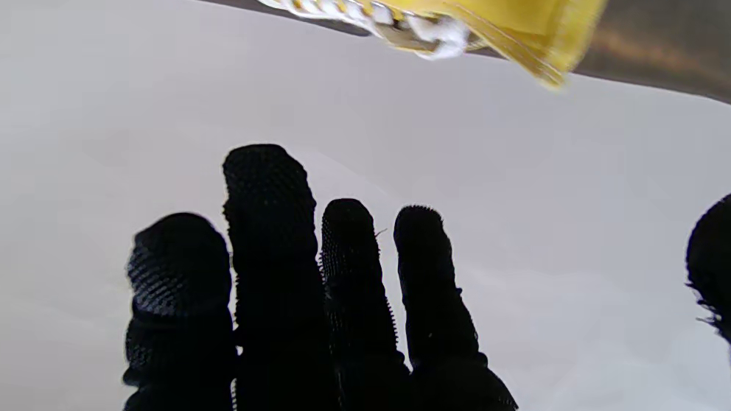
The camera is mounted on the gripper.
<question>What's the camera's distance to the point at [124, 237]? I need it in m.</question>
<answer>The point at [124, 237] sits about 0.371 m away.</answer>
<question>What's the camera's distance to the point at [194, 209]? I need it in m.</question>
<answer>The point at [194, 209] sits about 0.368 m away.</answer>
<question>What's the camera's distance to the point at [7, 300]? I need it in m.</question>
<answer>The point at [7, 300] sits about 0.379 m away.</answer>
<question>What's the camera's distance to the point at [213, 4]? I need it in m.</question>
<answer>The point at [213, 4] sits about 0.314 m away.</answer>
